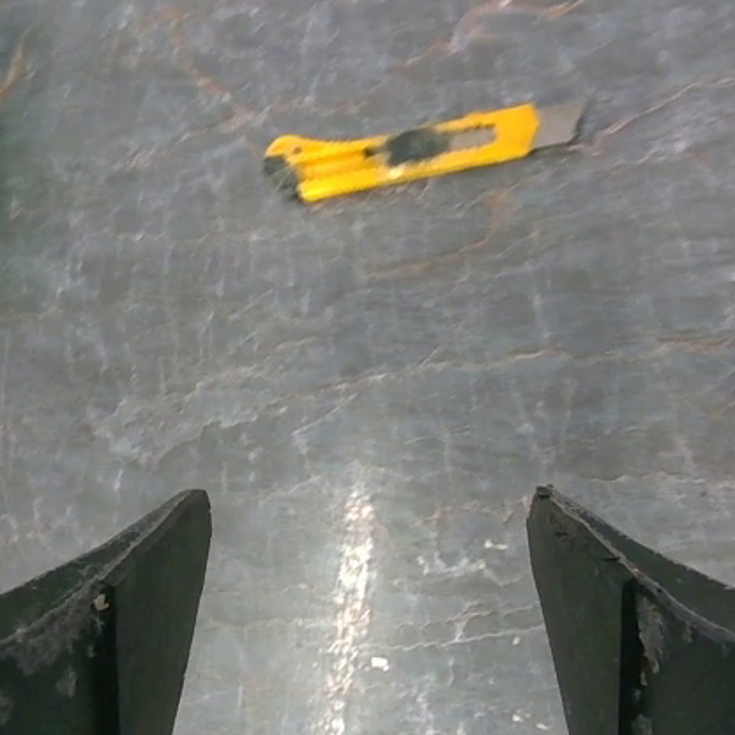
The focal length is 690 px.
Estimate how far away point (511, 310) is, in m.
0.304
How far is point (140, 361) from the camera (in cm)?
36.0
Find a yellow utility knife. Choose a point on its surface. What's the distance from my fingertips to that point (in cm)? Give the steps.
Where the fingertips would meet: at (366, 510), depth: about 14.9 cm
Yellow utility knife: at (311, 168), depth: about 32.4 cm
Forward = object depth - fingertip depth = 32.4 - 14.9 = 17.5 cm
Right of the fingertips: about -2.8 cm
Down from the fingertips: about -13.9 cm
Straight-line distance = sqrt(forward^2 + right^2 + down^2) = sqrt(17.5^2 + (-2.8)^2 + (-13.9)^2) = 22.5 cm
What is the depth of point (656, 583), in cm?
9.3
